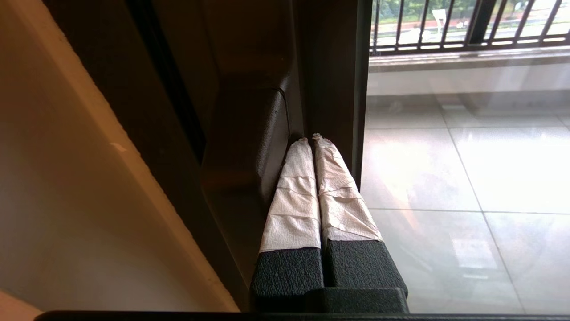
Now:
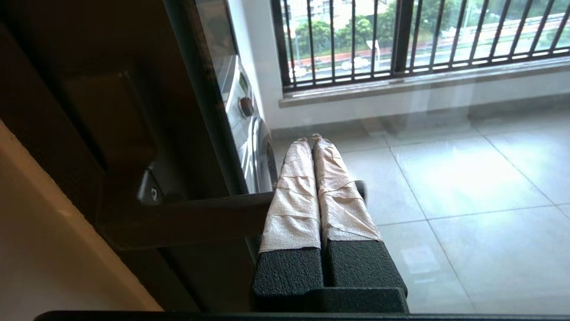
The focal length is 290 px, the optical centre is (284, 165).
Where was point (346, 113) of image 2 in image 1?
[405, 86]
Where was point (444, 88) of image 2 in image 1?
[529, 66]
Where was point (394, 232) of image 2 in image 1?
[442, 220]
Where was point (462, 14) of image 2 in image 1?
out of view
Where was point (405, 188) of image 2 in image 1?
[463, 175]
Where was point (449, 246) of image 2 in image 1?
[507, 243]
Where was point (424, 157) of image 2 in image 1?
[490, 143]
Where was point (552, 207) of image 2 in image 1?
out of view
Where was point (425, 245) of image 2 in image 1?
[477, 239]
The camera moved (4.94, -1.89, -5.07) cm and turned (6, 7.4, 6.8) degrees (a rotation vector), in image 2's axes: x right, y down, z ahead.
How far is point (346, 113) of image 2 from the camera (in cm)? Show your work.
Same point in image 1: (405, 86)
Lens distortion: small
With the camera's turn undone = (405, 86) rotated by (-6, -7.4, -6.8) degrees = (353, 110)
Shift in x = 353 - 346 = 7 px, too small to triangulate
Depth ≈ 220.5 cm
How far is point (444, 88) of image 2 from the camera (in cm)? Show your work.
Same point in image 1: (529, 66)
Lens distortion: small
With the camera's turn undone = (529, 66) rotated by (-6, -7.4, -6.8) degrees = (455, 83)
Shift in x = 455 - 444 = 11 px
Pixels from centre = 455 - 284 = 171 px
Depth = (focal length × move right - pixels from centre × move ahead) / shift = (290 × 4.94 - 171 × (-5.07)) / 11 = (1432.6 - (-866.97)) / 11 = 2299.57 / 11 = 209.1 cm
